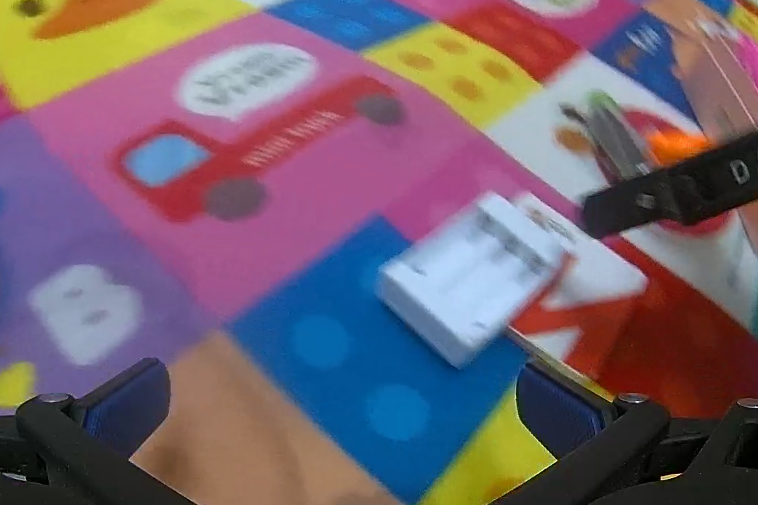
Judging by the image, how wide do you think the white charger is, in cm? About 5.2cm across.
